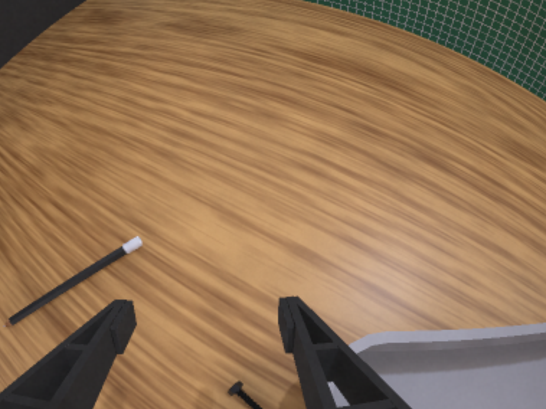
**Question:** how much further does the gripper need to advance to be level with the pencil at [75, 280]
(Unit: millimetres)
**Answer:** 121 mm.

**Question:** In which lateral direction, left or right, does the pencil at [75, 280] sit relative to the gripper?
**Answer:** Left.

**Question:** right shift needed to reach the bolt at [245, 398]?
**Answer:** Yes.

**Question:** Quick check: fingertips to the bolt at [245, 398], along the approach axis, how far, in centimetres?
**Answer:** 5.6 cm.

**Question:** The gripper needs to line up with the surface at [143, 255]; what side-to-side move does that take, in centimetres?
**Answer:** 5.8 cm to the left.

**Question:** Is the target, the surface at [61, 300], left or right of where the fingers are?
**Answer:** Left.

